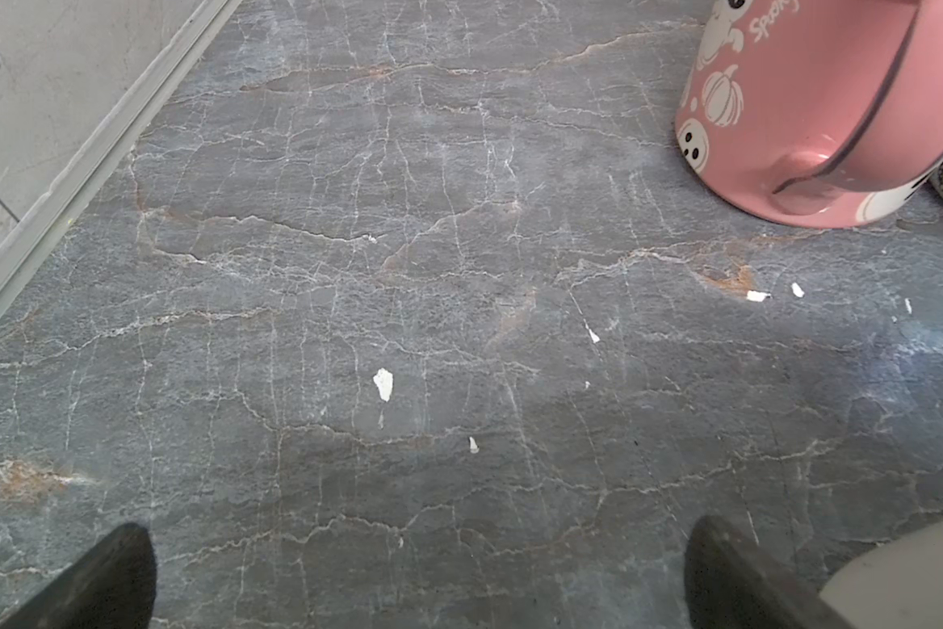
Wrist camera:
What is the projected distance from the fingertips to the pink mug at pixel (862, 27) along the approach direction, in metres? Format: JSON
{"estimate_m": 0.087}
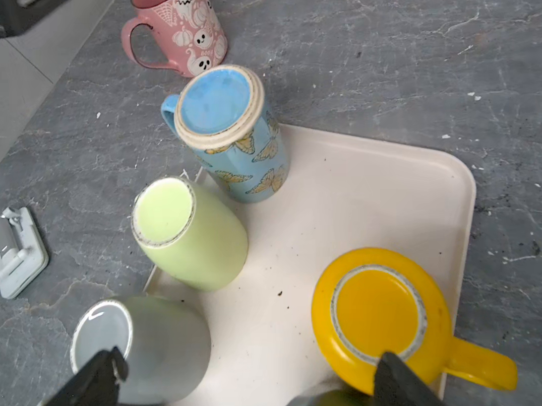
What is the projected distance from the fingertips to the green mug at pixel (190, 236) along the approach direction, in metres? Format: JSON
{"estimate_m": 0.154}
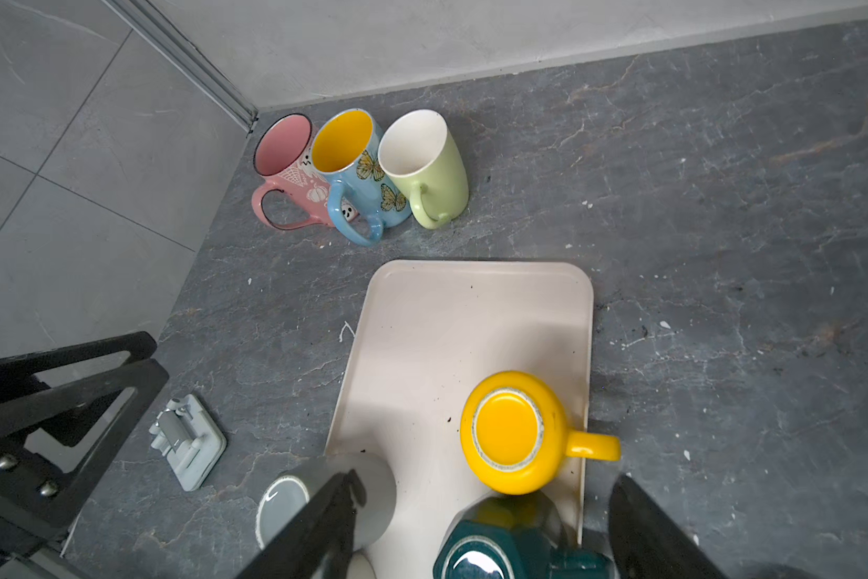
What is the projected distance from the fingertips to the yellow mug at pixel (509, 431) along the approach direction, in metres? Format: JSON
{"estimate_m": 0.118}
